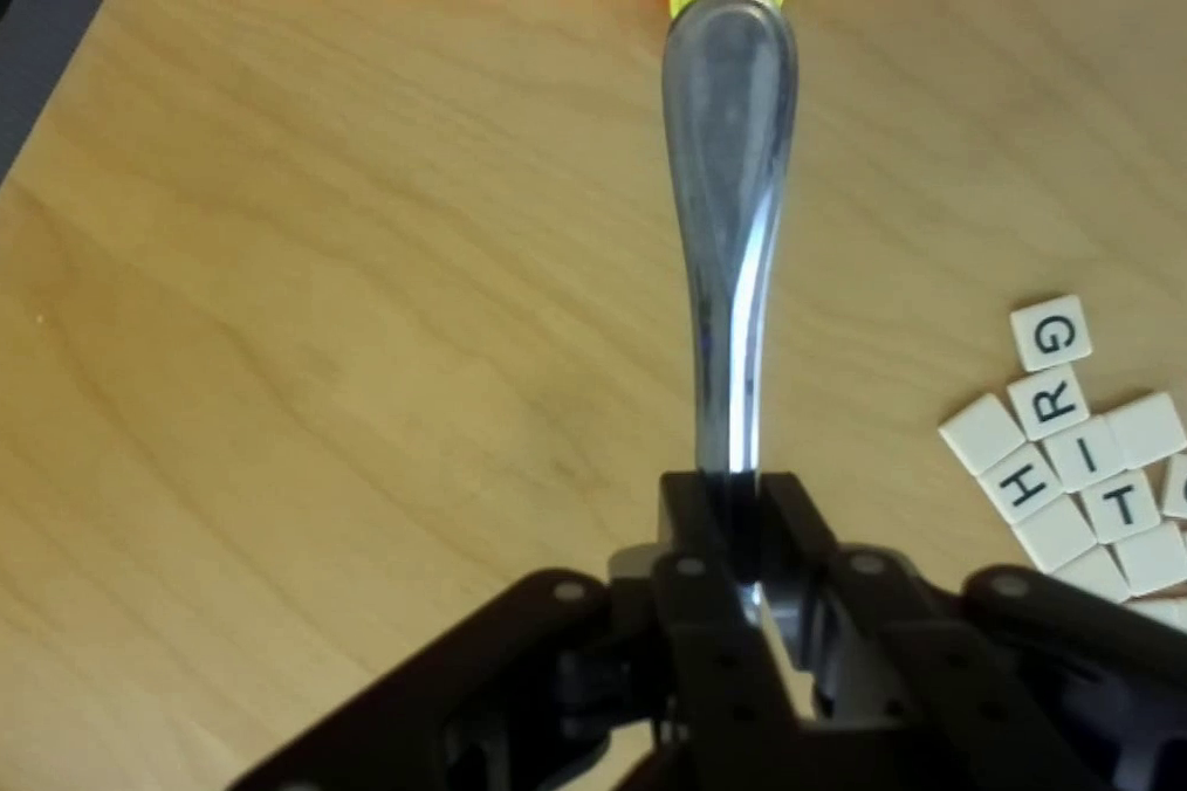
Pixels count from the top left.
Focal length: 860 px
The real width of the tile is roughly 2.0 cm.
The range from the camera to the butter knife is 15.7 cm.
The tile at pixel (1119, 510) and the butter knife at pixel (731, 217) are 18.1 cm apart.
